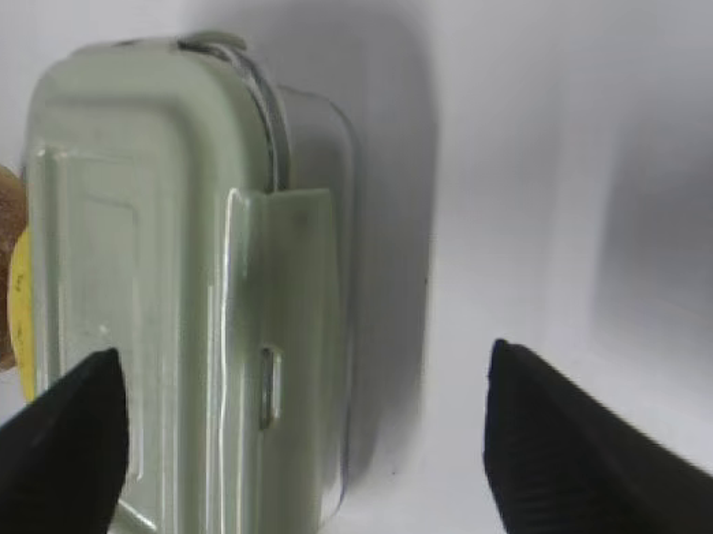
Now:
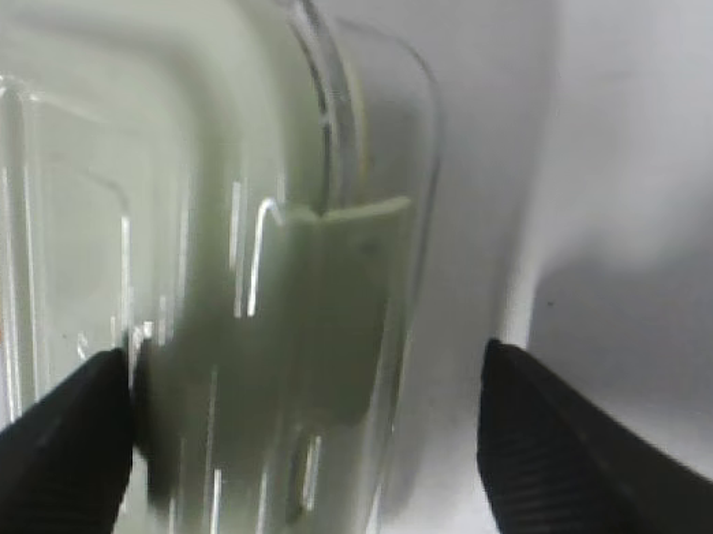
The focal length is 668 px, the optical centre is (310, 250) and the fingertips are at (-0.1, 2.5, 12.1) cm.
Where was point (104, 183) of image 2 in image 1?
[120, 204]
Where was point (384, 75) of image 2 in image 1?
[314, 122]
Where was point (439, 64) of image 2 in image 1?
[353, 109]
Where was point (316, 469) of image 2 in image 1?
[279, 385]
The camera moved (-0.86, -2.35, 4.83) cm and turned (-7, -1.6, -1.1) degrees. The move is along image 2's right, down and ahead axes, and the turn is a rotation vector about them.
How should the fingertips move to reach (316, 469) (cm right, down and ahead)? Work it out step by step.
In image 1: (279, 385)
Lens distortion: small
Without the rotation = (279, 385) rotated by (7, 1.6, 1.1) degrees = (296, 301)
Disparity in y = 301 - 469 = -168 px
Pixels from centre = 301 - 250 = 51 px
Depth = (focal length * move down - pixels from centre * move ahead) / disparity = (668 * (-2.35) - 51 * 4.83) / (-168) = (-1569.8 - 246.33) / (-168) = -1816.13 / (-168) = 10.8 cm
Right of the camera = (x - centre x) * depth / focal length = (316 - 310) * 10.8 / 668 = 0.1 cm
Down from the camera = (y - centre y) * depth / focal length = (469 - 250) * 10.8 / 668 = 3.5 cm
From the fingertips = (right, down, depth) - fingertips = (0.1, 3.5, 10.8) - (-0.1, 2.5, 12.1) = (0.2, 1.0, -1.3) cm
If I closed now, would that point be between the fingertips? yes
